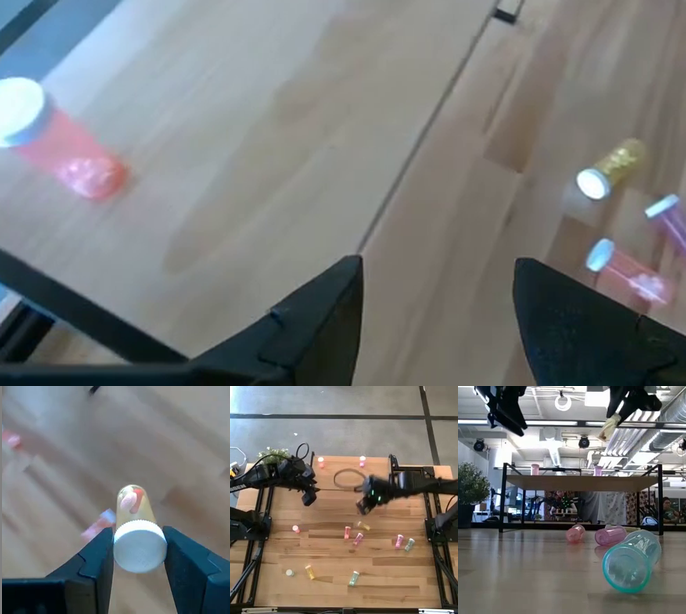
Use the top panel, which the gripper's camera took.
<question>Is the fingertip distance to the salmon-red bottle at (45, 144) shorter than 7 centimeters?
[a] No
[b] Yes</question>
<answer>a</answer>
